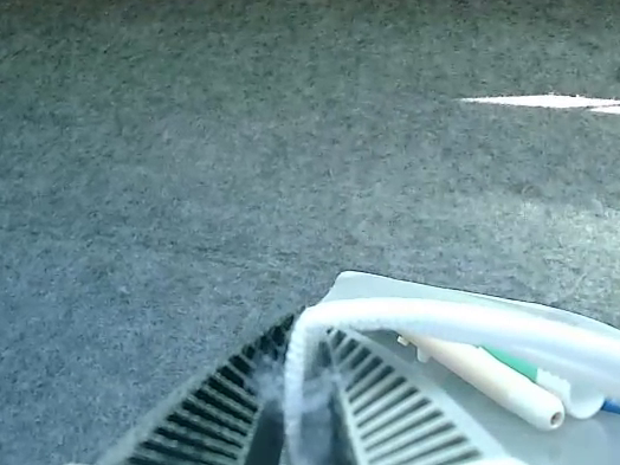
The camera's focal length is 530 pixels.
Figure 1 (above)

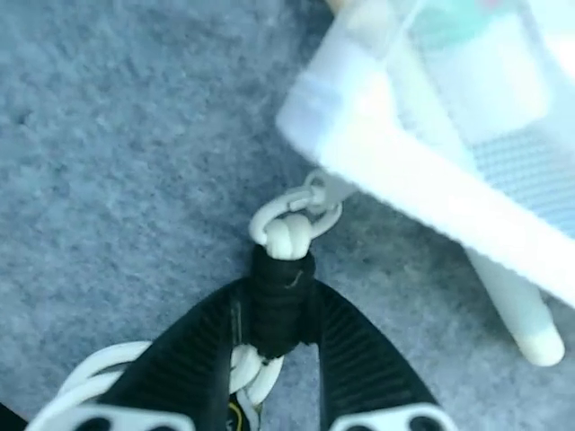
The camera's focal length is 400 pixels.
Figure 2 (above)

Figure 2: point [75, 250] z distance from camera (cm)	12
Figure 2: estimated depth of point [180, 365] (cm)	9
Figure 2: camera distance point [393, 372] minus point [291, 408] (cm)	-5
